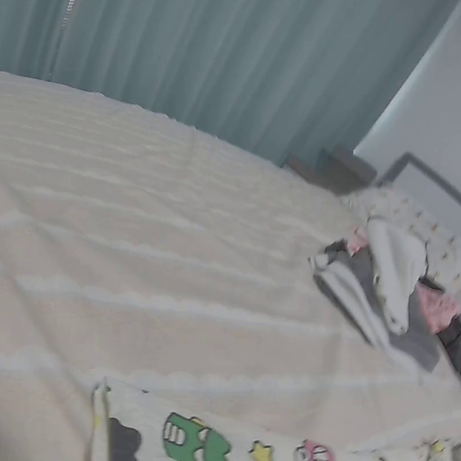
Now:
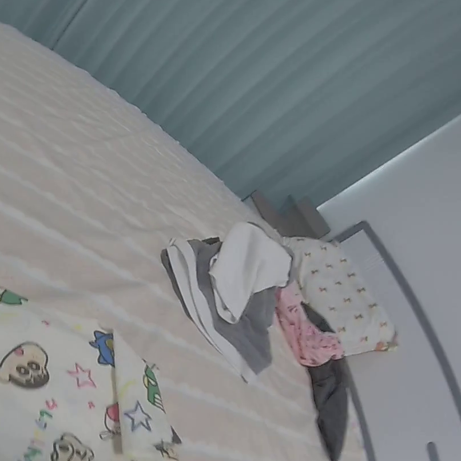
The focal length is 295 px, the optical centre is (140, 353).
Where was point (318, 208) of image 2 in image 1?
[355, 152]
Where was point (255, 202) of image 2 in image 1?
[292, 167]
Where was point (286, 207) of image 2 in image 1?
[321, 161]
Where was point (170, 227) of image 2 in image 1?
[298, 245]
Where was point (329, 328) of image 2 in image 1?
[440, 286]
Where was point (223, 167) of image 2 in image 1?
[254, 145]
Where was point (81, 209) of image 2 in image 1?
[247, 268]
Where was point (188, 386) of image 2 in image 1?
[407, 422]
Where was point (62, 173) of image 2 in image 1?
[201, 228]
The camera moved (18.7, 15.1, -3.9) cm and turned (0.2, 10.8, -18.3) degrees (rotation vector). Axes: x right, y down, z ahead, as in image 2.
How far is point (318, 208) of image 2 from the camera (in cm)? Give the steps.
Same point in image 1: (355, 152)
Lens distortion: too large to triangulate
Estimated depth ≈ 161.5 cm
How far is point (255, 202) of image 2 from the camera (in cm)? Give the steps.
Same point in image 1: (292, 167)
Lens distortion: too large to triangulate
Estimated depth ≈ 159.5 cm
